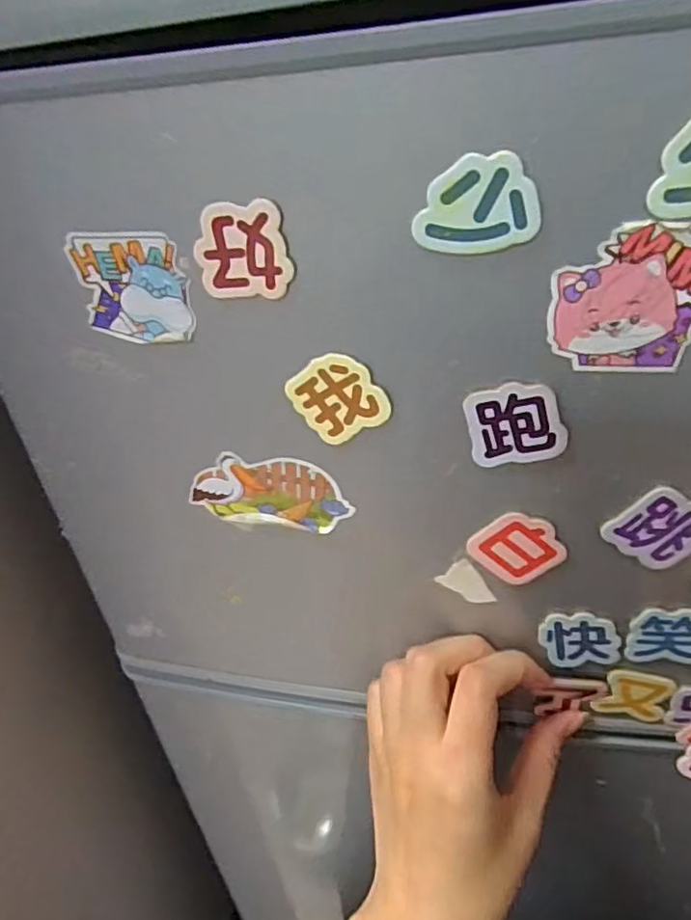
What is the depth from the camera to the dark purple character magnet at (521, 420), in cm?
22.9
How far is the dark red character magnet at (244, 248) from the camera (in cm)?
21.5
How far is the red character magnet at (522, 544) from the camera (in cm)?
26.2
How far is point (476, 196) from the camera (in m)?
0.188
